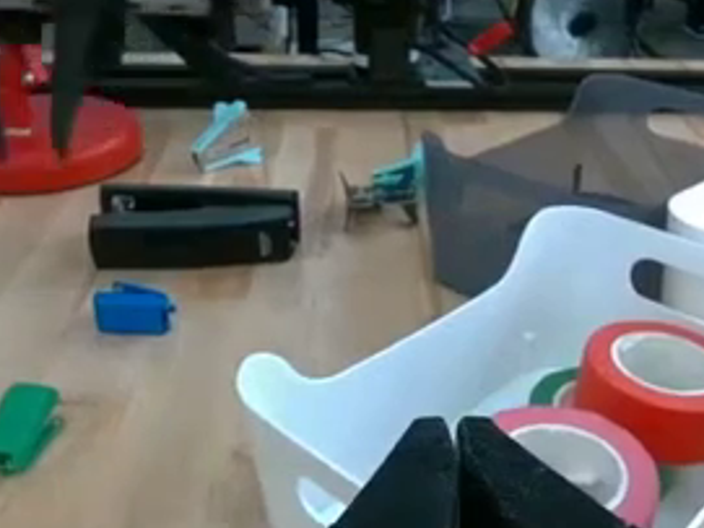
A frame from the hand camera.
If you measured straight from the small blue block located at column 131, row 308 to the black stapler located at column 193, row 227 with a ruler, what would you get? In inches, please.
2.9in.
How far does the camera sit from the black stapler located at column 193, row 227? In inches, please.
18.7in.
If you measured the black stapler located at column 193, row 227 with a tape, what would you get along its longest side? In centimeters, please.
11.7cm.
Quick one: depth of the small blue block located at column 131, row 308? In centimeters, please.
42.0cm.
